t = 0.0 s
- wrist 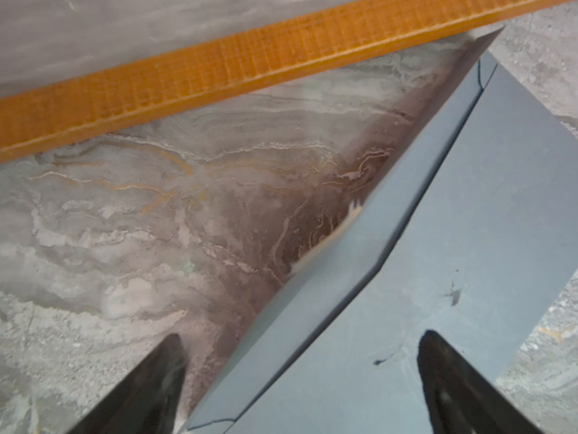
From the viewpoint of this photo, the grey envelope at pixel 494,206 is 141 millimetres away.
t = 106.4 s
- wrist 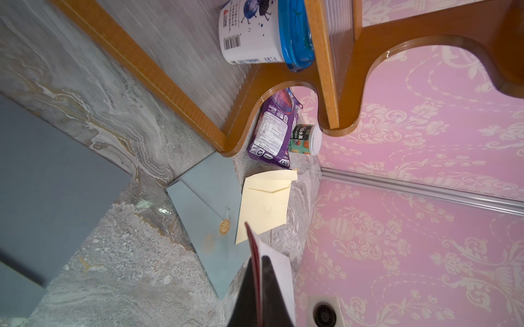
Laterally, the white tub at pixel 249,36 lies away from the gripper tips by 11 millimetres to the left.
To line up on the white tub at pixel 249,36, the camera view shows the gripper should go up.
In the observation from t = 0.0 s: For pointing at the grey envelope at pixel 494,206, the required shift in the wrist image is up.
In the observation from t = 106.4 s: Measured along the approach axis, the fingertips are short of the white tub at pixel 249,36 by 168 millimetres.
